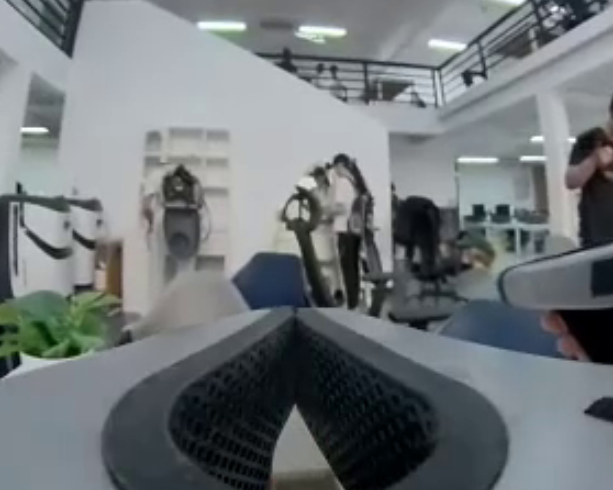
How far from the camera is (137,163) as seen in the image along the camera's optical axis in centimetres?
316.8

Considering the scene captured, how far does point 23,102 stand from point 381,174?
389.3cm

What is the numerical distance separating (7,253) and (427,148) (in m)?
6.438

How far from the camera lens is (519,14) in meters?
3.317

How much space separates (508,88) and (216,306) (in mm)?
4456

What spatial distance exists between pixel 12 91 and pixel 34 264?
5.602ft

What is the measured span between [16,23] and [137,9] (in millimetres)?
1543

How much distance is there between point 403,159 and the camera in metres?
5.975

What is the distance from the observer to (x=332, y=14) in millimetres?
5962

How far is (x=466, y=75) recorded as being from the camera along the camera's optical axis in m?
4.705

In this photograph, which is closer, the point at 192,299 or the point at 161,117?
the point at 192,299

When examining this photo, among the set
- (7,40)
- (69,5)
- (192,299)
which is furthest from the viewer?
(69,5)

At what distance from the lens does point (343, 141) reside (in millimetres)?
3653

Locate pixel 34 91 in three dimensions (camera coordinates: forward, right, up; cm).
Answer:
(290.6, -326.9, 162.5)

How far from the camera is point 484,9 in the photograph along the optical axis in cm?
524.5

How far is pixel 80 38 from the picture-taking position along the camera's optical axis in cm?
296.0

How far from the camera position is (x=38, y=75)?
2495 millimetres

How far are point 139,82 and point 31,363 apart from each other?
3.680 m

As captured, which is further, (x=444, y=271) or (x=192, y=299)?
(x=444, y=271)

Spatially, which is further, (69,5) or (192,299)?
(69,5)

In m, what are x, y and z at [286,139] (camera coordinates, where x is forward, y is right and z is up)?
(3.484, -0.212, 1.144)

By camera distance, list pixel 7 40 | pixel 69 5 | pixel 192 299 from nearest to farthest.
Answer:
pixel 192 299, pixel 7 40, pixel 69 5

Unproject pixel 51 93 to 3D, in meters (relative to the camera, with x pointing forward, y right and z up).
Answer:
(3.005, -3.062, 1.626)
